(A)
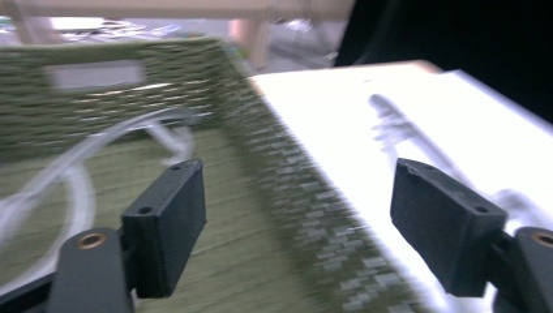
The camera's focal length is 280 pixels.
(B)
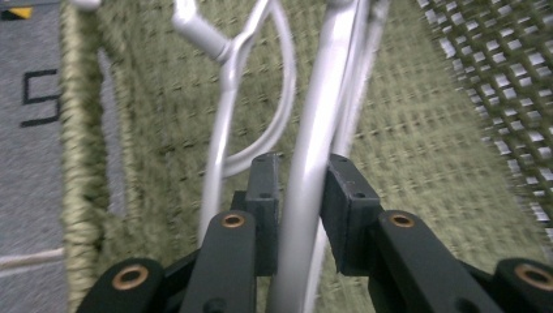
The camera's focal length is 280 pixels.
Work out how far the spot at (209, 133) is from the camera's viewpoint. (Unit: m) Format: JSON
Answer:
{"answer_m": 0.212}
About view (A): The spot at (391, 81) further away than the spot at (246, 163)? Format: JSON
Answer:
{"answer": true}
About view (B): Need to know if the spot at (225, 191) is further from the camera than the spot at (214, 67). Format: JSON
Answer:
{"answer": false}
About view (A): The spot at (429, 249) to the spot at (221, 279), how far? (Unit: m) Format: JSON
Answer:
{"answer_m": 0.202}
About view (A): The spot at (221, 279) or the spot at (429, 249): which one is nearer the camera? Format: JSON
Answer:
{"answer": "spot at (429, 249)"}
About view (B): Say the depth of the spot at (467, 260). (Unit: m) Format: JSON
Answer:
{"answer_m": 0.192}
